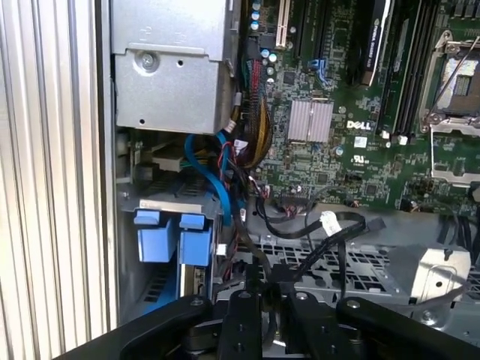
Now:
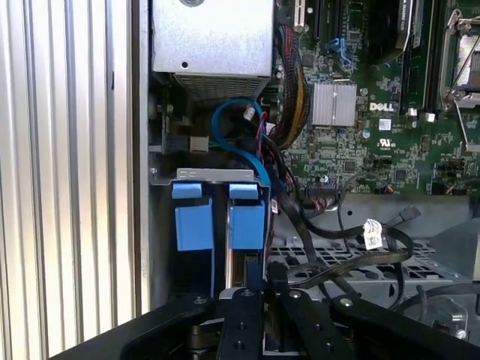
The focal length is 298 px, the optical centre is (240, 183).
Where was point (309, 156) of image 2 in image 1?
[284, 167]
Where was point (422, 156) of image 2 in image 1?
[394, 174]
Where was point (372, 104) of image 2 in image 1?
[349, 122]
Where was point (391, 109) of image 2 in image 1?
[368, 127]
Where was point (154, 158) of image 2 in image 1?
[125, 185]
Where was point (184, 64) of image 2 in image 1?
[142, 121]
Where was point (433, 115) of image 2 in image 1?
[405, 138]
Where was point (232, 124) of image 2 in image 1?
[206, 143]
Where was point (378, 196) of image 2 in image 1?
[347, 207]
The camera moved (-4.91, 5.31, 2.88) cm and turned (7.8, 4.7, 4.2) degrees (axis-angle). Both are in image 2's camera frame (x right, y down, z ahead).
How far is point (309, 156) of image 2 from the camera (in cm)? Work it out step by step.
In image 1: (284, 167)
Lens distortion: small
With the camera's turn undone = (284, 167) rotated by (-7.8, -4.7, -4.2) degrees = (259, 205)
Disparity in x = 259 - 309 = -50 px
Pixels from centre = 259 - 240 = 19 px
Depth = (focal length · move right - pixels from centre · move ahead) / disparity = (298 · (-4.91) - 19 · 2.88) / (-50) = (-1463.18 - 54.72) / (-50) = -1517.9 / (-50) = 30.4 cm
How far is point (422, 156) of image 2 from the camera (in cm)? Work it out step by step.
In image 1: (394, 174)
Lens distortion: small
With the camera's turn undone = (394, 174) rotated by (-7.8, -4.7, -4.2) degrees = (365, 204)
Disparity in x = 365 - 422 = -57 px
Pixels from centre = 365 - 240 = 125 px
Depth = (focal length · move right - pixels from centre · move ahead) / disparity = (298 · (-4.91) - 125 · 2.88) / (-57) = (-1463.18 - 360) / (-57) = -1823.18 / (-57) = 32.0 cm
